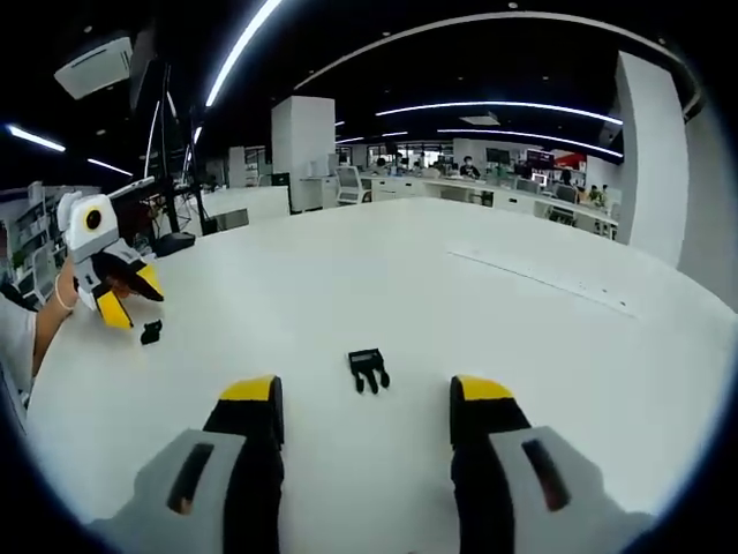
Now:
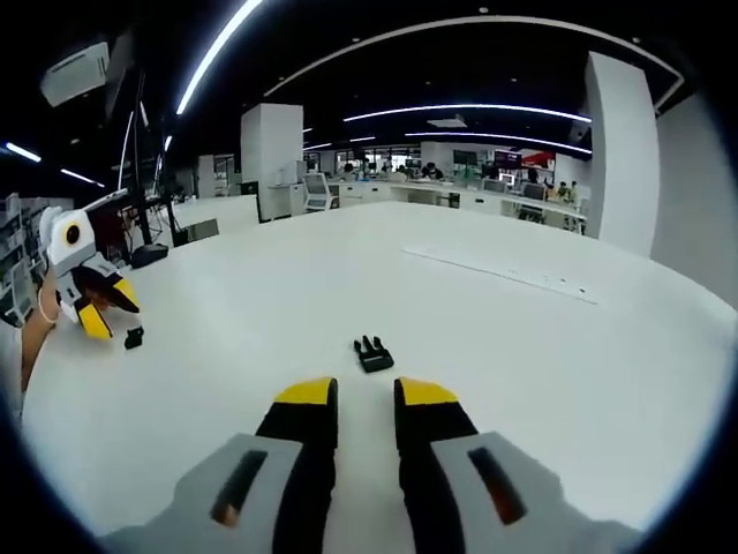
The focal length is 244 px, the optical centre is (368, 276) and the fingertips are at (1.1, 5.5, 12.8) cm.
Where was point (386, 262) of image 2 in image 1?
[424, 261]
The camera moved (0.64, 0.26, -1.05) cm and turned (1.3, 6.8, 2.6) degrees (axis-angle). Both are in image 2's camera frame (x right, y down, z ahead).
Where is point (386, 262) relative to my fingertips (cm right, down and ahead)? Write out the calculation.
Same point in image 1: (424, 261)
Lens distortion: small
With the camera's turn undone = (424, 261) rotated by (-1.3, -6.8, -2.6) degrees = (394, 265)
Disparity in x = 394 - 386 = 8 px, too small to triangulate
Depth by eye ≈ 31.8 cm
Right of the camera = (x - centre x) * depth / focal length = (386 - 368) * 31.8 / 244 = 2.3 cm
Down from the camera = (y - centre y) * depth / focal length = (262 - 276) * 31.8 / 244 = -1.8 cm
From the fingertips = (right, down, depth) - fingertips = (2.3, -1.8, 31.8) - (1.1, 5.5, 12.8) = (1.2, -7.3, 19.0) cm
If I closed now, would that point be between the fingertips? no
